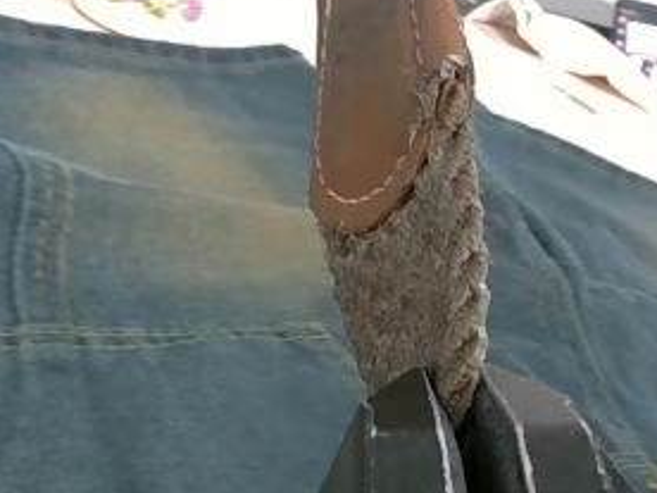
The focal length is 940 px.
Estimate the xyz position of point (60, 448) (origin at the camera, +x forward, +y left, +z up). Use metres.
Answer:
(0.218, 0.062, -0.047)

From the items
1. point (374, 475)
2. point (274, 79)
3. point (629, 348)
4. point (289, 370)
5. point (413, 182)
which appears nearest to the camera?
point (374, 475)

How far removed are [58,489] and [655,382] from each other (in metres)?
0.219

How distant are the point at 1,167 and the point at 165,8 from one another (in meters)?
0.155

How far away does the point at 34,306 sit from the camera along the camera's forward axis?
257 mm

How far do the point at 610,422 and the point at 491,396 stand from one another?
22.9cm

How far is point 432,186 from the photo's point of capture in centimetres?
10.0

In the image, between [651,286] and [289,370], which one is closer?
[289,370]

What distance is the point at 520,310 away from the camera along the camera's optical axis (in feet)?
1.102

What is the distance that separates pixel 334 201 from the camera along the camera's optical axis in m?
0.120

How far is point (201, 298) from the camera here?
288 millimetres

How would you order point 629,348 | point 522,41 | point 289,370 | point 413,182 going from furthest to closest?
point 522,41
point 629,348
point 289,370
point 413,182

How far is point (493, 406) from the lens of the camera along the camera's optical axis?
8.3 cm

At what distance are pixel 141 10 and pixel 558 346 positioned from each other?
9.41 inches

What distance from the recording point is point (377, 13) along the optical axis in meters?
0.122

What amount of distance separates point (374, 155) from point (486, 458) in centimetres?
4.6

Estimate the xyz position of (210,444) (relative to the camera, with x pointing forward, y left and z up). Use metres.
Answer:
(0.237, 0.030, -0.050)

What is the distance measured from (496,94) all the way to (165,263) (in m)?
0.350

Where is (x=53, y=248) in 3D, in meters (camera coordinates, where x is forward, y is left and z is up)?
(0.282, 0.080, -0.001)

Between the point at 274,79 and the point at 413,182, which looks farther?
the point at 274,79

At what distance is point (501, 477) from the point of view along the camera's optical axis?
7.3cm

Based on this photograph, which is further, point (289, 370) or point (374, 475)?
point (289, 370)

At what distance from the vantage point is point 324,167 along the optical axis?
124mm
